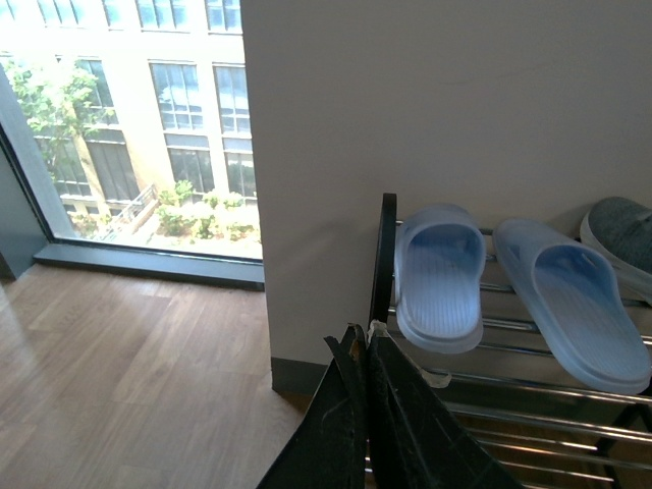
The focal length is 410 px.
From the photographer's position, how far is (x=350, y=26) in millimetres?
447

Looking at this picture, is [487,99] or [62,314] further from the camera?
[62,314]

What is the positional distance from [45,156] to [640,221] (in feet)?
4.478

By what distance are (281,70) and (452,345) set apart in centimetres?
36.3

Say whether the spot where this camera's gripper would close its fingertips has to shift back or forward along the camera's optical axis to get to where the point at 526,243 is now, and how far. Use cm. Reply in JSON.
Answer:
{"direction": "forward", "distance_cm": 34.6}

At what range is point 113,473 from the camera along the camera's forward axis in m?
0.733

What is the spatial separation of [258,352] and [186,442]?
260 millimetres

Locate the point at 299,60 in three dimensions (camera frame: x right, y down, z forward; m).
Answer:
(-0.031, -0.222, 0.473)

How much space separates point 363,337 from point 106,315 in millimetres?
1166

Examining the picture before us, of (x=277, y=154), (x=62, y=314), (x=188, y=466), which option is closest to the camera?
(x=277, y=154)

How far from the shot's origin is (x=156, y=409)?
2.776 feet

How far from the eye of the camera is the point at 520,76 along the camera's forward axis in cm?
45.7

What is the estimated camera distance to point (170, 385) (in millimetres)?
899

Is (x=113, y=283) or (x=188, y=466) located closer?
(x=188, y=466)

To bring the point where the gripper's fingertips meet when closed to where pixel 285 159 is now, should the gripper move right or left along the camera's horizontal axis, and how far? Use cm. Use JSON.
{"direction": "left", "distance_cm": 6.3}

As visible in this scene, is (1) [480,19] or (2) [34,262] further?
(2) [34,262]

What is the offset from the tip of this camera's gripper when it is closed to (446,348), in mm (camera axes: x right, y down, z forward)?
(101, 68, 265)

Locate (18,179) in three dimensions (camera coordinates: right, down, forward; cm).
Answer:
(-86.7, -19.9, 113.8)

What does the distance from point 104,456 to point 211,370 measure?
261 mm

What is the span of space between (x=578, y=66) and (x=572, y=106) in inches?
1.70

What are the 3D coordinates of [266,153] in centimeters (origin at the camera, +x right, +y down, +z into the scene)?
(-8.0, -13.1, 55.0)

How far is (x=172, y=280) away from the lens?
1204 mm

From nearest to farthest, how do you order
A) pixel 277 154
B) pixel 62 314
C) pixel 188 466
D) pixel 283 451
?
pixel 283 451, pixel 277 154, pixel 188 466, pixel 62 314

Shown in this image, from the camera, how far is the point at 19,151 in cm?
109.7

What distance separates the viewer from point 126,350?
98.0 centimetres

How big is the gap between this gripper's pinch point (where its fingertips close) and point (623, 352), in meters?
0.365

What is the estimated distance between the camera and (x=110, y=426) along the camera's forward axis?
81.1 cm
